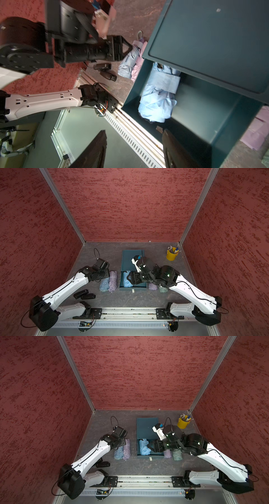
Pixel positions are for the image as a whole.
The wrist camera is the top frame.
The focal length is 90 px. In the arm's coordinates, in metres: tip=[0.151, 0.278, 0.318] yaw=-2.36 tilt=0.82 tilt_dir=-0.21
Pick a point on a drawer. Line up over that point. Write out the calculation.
Drawer: at (203, 116)
Going straight down, the gripper lands at: (161, 119)
Gap right in the image ≈ 0.075 m
Gap up in the image ≈ 0.006 m
Image right, in the arm's axes = (cos(yaw), sin(yaw)) = (cos(-2.36), sin(-2.36)) = (-0.710, -0.704)
Image up, in the arm's axes = (-sin(yaw), cos(yaw)) = (0.704, -0.710)
Move = gap right × image right + gap up × image up = 0.075 × (-0.710, -0.704) + 0.006 × (0.704, -0.710) = (-0.049, -0.057) m
New position = tip + move = (0.151, 0.278) + (-0.049, -0.057) = (0.102, 0.221) m
Distance to move = √((-0.049)² + (-0.057)²) = 0.075 m
Lined up before moving (within 0.02 m)? 0.075 ≥ 0.02, so no
